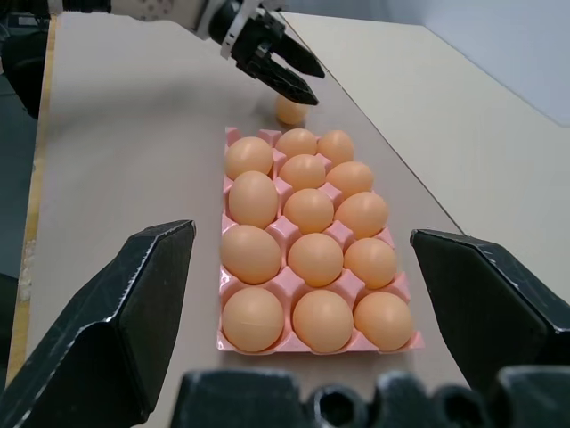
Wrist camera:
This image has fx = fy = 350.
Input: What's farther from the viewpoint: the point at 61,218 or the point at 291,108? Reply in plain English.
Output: Probably the point at 291,108.
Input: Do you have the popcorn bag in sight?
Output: No
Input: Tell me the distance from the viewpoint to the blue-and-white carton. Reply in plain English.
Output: I can't see the blue-and-white carton here.
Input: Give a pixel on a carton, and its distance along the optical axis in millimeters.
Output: 287,283, 238 mm
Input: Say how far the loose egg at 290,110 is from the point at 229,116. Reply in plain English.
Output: Straight line: 74 mm.
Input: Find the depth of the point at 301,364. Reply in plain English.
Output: 237 mm, roughly.
